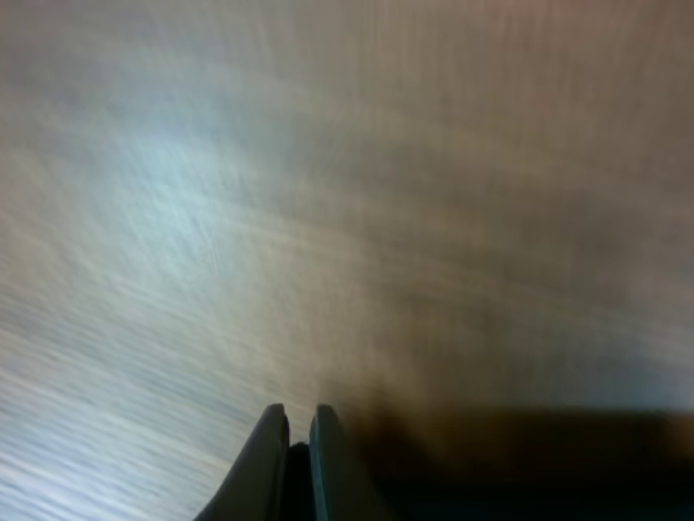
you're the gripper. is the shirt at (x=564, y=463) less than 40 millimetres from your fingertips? nope
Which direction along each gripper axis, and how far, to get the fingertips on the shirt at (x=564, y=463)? right: 73 millimetres, then down: 36 millimetres, then forward: 21 millimetres
